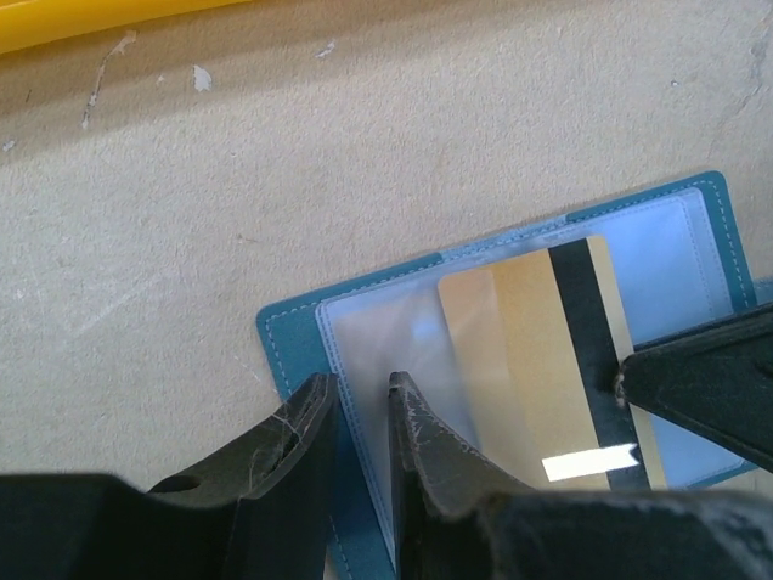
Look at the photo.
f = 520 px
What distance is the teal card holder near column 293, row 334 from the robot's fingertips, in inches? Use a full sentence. Distance from the claw tips to the teal card holder near column 293, row 334 is estimated at 1.0 in.
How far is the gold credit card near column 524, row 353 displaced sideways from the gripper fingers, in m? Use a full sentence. The left-right offset of the gold credit card near column 524, row 353 with respect to the end effector is 0.048 m to the right.
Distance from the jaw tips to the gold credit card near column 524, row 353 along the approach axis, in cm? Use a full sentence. The approach depth from the fingertips to the gold credit card near column 524, row 353 is about 1.2 cm.
